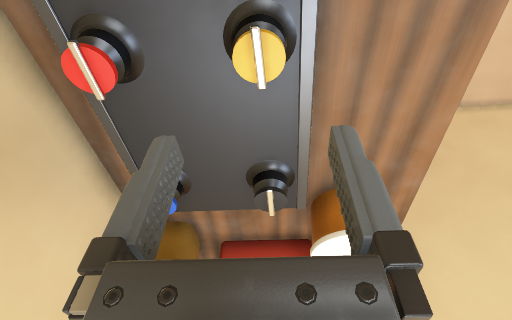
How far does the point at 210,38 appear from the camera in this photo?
0.815 feet

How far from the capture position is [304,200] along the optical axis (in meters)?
0.400

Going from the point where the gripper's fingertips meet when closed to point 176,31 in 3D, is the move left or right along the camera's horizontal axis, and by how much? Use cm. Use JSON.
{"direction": "left", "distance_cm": 6.8}

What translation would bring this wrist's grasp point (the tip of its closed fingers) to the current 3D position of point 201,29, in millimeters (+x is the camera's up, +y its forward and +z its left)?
(106, 113, 46)

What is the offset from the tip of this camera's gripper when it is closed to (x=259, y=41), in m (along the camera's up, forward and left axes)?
(0.080, 0.076, -0.004)

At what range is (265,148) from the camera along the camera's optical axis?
1.103ft

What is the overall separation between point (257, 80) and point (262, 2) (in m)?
0.062

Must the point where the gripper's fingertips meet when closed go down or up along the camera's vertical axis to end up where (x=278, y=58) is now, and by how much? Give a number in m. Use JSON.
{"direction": "up", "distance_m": 0.072}

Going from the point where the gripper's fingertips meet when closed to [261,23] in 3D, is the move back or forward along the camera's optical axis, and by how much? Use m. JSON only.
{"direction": "forward", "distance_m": 0.087}

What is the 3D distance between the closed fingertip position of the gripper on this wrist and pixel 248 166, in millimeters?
229

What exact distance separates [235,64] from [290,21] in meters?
0.062

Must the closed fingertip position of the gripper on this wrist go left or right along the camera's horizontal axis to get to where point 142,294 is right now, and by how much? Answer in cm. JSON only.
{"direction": "left", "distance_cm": 2.5}

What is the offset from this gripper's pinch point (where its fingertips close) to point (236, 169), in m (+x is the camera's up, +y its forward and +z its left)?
(-0.020, 0.232, 0.024)

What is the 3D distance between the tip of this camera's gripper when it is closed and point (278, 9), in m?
0.153

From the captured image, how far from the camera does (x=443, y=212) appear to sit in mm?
857

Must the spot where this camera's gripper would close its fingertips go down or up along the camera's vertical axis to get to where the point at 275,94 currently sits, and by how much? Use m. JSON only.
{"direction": "up", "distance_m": 0.059}

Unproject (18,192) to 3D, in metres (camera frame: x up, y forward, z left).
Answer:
(-0.033, 0.282, 0.239)

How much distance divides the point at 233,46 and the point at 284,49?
0.145 ft

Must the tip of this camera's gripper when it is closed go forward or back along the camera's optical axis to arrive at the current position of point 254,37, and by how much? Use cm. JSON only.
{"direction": "forward", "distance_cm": 7.4}

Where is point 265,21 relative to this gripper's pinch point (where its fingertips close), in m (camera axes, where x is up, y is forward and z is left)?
(0.100, 0.088, -0.009)
